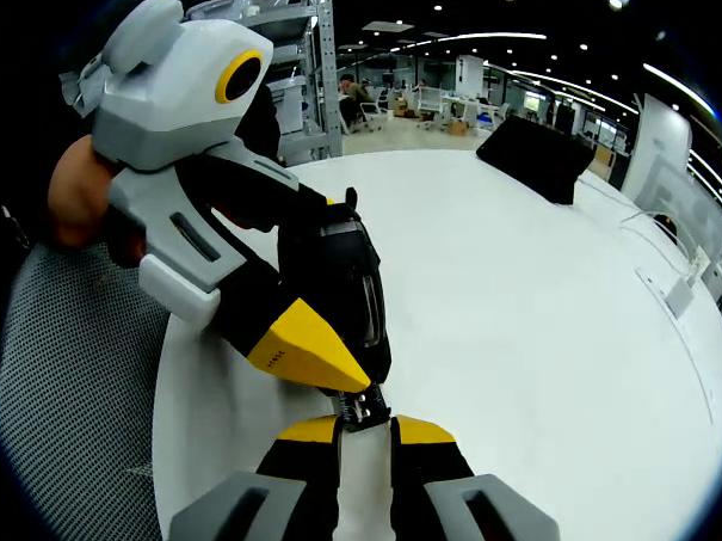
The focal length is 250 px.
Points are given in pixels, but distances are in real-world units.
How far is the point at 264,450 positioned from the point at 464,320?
165 millimetres

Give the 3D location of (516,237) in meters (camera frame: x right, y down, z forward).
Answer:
(0.177, -0.042, 0.250)

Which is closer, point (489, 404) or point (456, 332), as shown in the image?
point (489, 404)

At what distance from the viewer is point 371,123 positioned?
12.772 feet

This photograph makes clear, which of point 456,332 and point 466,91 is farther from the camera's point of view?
point 466,91

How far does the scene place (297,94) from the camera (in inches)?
38.82

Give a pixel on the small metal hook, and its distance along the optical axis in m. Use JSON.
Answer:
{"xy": [364, 406], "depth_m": 0.121}

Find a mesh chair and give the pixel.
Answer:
(66, 383)

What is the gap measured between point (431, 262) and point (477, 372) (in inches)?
4.39

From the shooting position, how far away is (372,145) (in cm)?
303.7

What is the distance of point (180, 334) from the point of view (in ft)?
0.599

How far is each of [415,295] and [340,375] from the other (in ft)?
0.380

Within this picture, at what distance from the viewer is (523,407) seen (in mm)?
119

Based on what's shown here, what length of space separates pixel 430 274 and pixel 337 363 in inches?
5.59

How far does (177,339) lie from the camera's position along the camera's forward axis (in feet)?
0.587

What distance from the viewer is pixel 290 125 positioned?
116.2 cm

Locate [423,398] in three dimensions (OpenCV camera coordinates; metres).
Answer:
(0.038, 0.077, 0.136)

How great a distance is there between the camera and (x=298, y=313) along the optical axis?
94mm

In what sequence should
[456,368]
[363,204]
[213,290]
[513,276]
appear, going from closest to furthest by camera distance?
[213,290] < [456,368] < [513,276] < [363,204]
